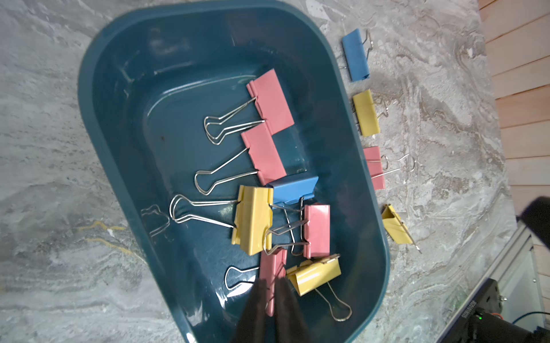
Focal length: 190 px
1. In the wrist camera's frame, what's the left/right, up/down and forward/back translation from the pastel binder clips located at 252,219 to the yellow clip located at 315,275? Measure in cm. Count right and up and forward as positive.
(5.8, -5.7, 3.3)
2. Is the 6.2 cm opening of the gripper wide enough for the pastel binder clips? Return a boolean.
true
